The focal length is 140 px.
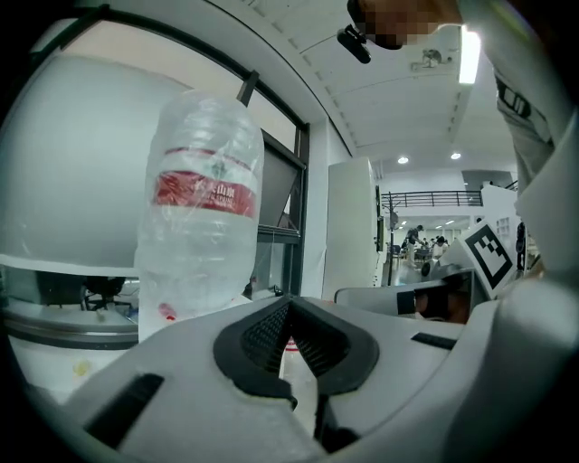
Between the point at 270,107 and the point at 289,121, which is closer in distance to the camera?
the point at 270,107

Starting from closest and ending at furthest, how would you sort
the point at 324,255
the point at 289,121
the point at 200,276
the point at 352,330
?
the point at 352,330, the point at 200,276, the point at 324,255, the point at 289,121

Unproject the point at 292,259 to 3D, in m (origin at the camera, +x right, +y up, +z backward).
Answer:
(0.039, -0.333, -1.502)

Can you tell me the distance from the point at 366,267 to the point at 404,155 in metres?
2.388

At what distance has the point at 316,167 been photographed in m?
1.502

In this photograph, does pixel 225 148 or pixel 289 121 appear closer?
pixel 225 148

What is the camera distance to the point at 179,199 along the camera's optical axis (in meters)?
0.169

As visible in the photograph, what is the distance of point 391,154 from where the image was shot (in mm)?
2028

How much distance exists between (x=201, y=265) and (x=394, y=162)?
7058 mm

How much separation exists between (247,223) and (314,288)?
126.6cm

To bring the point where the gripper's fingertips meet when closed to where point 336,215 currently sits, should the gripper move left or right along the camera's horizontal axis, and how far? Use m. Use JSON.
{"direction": "right", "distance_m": 0.454}

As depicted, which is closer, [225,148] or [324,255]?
[225,148]

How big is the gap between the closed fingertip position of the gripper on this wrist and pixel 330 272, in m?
1.258

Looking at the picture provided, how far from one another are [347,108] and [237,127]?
2280mm

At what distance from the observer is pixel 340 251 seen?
1.213 metres

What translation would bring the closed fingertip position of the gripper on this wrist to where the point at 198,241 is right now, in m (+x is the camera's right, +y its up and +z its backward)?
(-0.146, 0.034, -0.076)

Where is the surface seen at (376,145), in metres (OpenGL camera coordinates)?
(1.730, 1.668, -2.177)

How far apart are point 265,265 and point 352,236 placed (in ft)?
3.487

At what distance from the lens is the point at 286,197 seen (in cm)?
144.8

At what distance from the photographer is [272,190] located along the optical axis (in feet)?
4.219

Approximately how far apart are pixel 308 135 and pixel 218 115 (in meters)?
1.824

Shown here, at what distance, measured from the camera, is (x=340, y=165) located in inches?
51.31

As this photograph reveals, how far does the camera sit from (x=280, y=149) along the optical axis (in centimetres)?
120.2

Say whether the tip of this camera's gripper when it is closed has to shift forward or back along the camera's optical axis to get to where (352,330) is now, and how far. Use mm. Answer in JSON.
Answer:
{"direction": "back", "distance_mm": 54}

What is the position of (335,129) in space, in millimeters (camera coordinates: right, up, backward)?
(695, 1509, -1741)

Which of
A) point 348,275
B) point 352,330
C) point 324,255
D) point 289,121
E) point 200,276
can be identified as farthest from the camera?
point 289,121

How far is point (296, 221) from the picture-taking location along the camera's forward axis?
1.490 m
